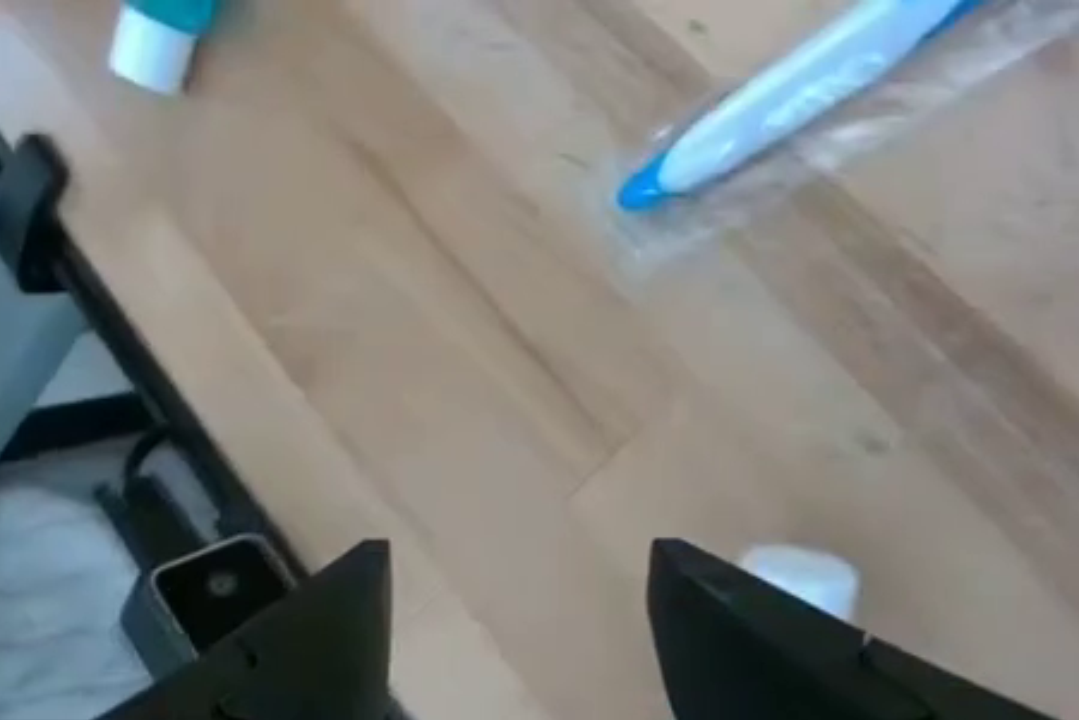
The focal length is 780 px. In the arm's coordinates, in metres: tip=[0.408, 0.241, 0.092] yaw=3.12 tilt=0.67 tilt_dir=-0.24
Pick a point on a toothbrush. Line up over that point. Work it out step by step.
Toothbrush: pixel (850, 56)
Where the gripper would land: (720, 454)
Offset right in the picture ≈ 0.019 m
Offset up in the picture ≈ 0.079 m
Picture right, in the arm's axes = (cos(yaw), sin(yaw)) = (cos(3.12), sin(3.12)) = (-1.000, 0.022)
Picture up, in the arm's axes = (-sin(yaw), cos(yaw)) = (-0.022, -1.000)
Move = offset right × picture right + offset up × picture up = 0.019 × (-1.000, 0.022) + 0.079 × (-0.022, -1.000) = (-0.021, -0.079) m
Target = tip + move = (0.408, 0.241) + (-0.021, -0.079) = (0.387, 0.162) m
Distance to move = √((-0.021)² + (-0.079)²) = 0.082 m
Lined up to begin with (within 0.02 m)? 0.082 ≥ 0.02, so no
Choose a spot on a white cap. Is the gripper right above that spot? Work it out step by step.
White cap: pixel (149, 46)
Where the gripper would land: (720, 454)
Offset right in the picture ≈ -0.177 m
Offset up in the picture ≈ 0.107 m
Picture right, in the arm's axes = (cos(yaw), sin(yaw)) = (cos(3.12), sin(3.12)) = (-1.000, 0.022)
Picture up, in the arm's axes = (-sin(yaw), cos(yaw)) = (-0.022, -1.000)
Move = offset right × picture right + offset up × picture up = -0.177 × (-1.000, 0.022) + 0.107 × (-0.022, -1.000) = (0.175, -0.111) m
Target = tip + move = (0.408, 0.241) + (0.175, -0.111) = (0.583, 0.130) m
Distance to move = √(0.175² + (-0.111)²) = 0.207 m
Lined up (within 0.02 m)? 0.207 ≥ 0.02, so no
